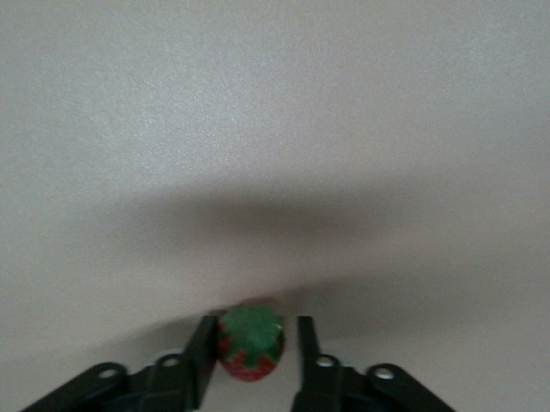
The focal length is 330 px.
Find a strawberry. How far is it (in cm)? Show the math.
Location: (251, 338)
Edges: (250, 306), (250, 381)
Size in the image = 381 - 306 = 75 px
Physical size ~ 3.0 cm
Depth = focal length * physical size / size in the image = 330 * 3.0 / 75 = 13.2 cm
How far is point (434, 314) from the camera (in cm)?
16.8
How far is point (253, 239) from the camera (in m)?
0.154
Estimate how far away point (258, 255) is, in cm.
15.5
